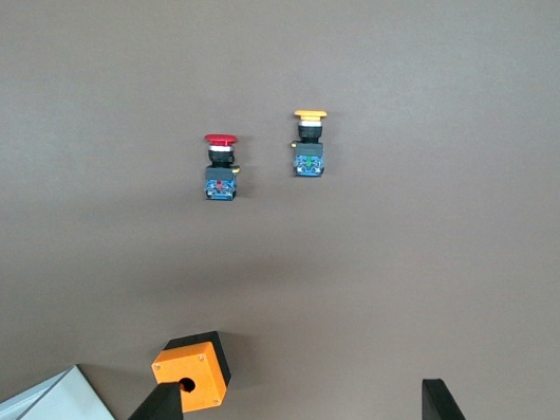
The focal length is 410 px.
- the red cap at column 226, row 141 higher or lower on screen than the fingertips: Higher.
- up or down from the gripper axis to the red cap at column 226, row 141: Up.
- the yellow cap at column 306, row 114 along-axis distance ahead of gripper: 33 cm.
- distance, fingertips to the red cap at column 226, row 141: 38 cm.
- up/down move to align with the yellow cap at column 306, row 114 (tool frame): Up: 17 cm.
